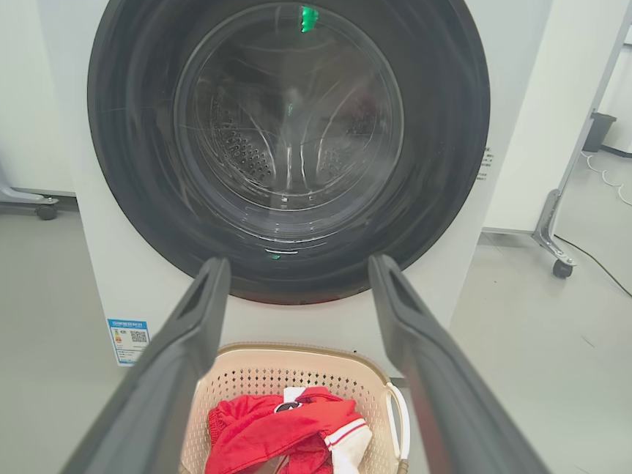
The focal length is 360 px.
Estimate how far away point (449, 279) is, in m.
0.468
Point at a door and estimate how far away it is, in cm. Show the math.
Position in the image: (131, 116)
Edge pixels: (90, 126), (488, 126)
Size in pixels = 488 − 90 = 398 px
Physical size ≈ 41.2 cm
Depth = focal length × physical size / size in pixels = 360 × 41.2 / 398 = 37.3 cm
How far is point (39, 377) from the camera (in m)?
0.541
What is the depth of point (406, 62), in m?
0.372
